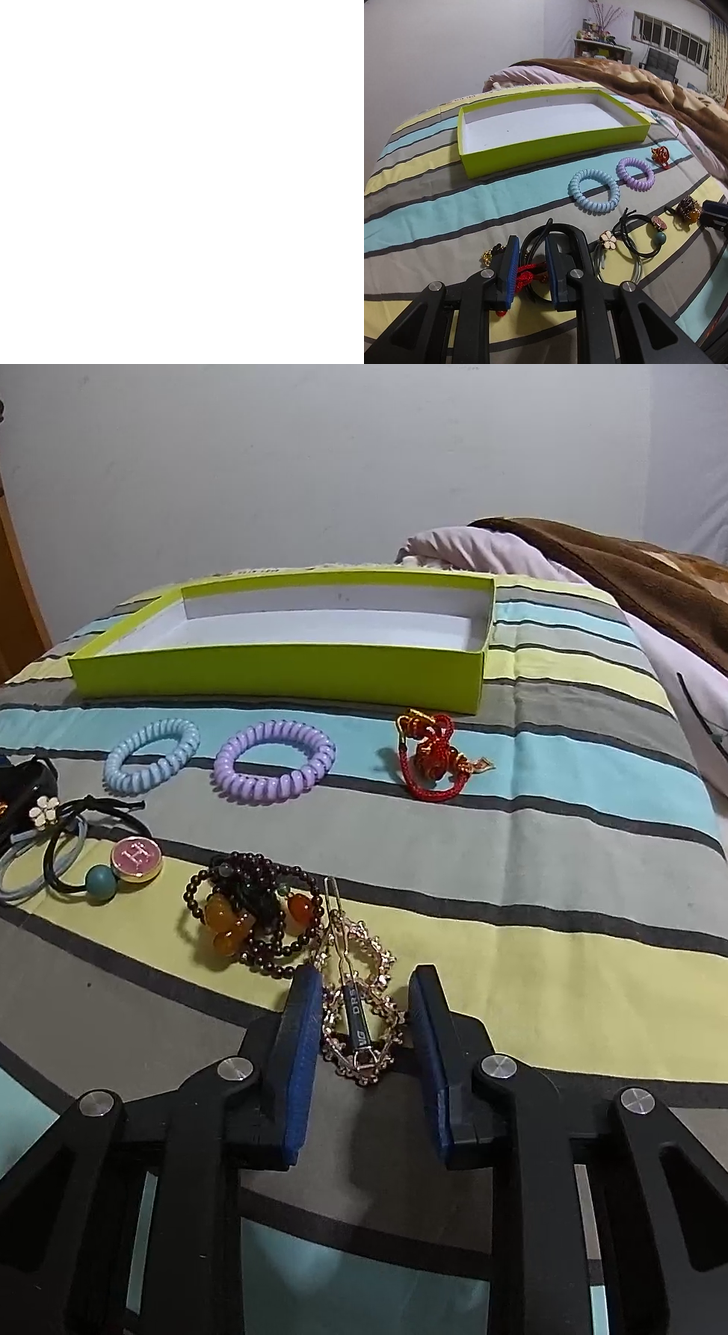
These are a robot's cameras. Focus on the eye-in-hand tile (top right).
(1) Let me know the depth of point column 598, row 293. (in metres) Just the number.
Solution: 0.060
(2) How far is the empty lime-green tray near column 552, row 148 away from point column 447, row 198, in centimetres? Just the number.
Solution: 12.9
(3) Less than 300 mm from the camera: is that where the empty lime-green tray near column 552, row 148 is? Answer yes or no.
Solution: Yes.
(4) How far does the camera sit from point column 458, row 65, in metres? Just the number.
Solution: 0.929
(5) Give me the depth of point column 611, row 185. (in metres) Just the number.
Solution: 0.175
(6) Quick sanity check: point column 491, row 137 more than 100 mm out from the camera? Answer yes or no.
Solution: Yes.
